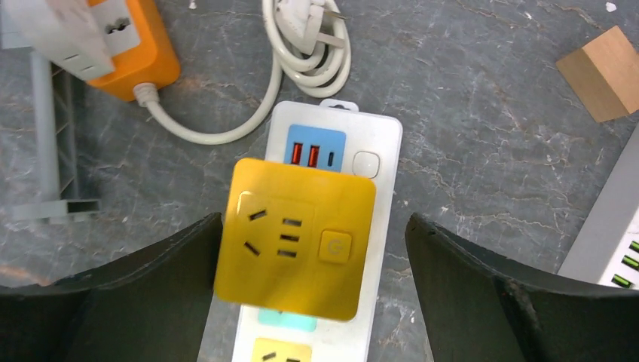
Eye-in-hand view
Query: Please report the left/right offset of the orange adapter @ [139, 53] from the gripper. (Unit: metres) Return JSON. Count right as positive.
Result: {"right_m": -0.106}
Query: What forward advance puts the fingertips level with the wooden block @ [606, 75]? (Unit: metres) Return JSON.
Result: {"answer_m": 0.092}
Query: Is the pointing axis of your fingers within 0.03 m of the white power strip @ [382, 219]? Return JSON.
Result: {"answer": false}
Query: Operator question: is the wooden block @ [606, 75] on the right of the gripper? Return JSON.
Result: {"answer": true}
